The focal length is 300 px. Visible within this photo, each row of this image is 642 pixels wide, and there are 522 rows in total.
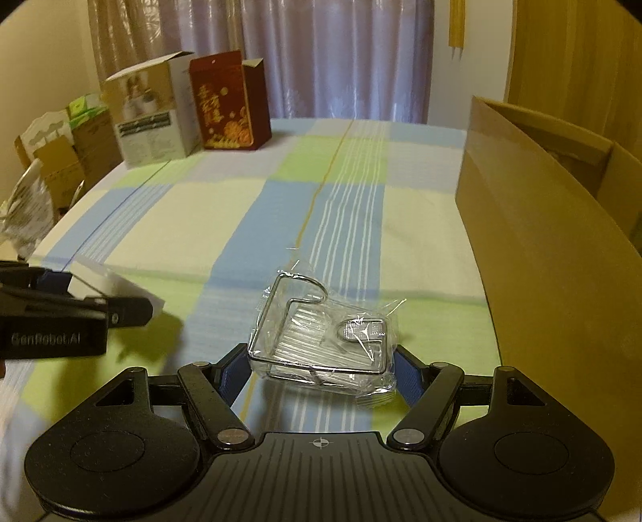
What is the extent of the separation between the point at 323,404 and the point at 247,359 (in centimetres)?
6.5

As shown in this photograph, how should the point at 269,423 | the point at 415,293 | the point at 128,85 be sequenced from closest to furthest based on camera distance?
the point at 269,423, the point at 415,293, the point at 128,85

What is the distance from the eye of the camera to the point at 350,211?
0.302 metres

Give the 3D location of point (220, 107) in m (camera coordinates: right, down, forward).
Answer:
(-0.150, -0.258, 0.385)

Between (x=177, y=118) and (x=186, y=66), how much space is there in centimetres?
9.6

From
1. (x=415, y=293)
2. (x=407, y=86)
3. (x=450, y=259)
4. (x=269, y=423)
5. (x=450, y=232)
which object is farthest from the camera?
(x=407, y=86)

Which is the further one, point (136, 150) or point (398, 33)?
point (398, 33)

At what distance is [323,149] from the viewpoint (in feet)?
1.384

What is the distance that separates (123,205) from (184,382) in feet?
1.241

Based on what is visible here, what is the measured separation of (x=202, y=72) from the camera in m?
0.346

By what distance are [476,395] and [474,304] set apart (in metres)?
0.146

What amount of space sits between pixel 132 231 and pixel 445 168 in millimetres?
416

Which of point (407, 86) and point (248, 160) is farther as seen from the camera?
point (407, 86)

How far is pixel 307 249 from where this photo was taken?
26.2cm

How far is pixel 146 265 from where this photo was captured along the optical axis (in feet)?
0.848

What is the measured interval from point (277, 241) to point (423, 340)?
0.508ft

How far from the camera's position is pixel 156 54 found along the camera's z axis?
1027mm

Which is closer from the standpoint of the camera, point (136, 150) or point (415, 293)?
point (415, 293)

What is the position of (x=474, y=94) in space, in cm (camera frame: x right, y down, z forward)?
(40.4, -48.1, 60.1)

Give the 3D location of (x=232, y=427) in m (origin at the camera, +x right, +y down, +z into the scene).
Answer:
(-0.020, 0.034, 0.061)

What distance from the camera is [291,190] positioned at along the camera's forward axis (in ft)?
1.101

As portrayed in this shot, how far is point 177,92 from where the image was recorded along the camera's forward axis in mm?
364

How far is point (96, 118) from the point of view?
0.785 meters
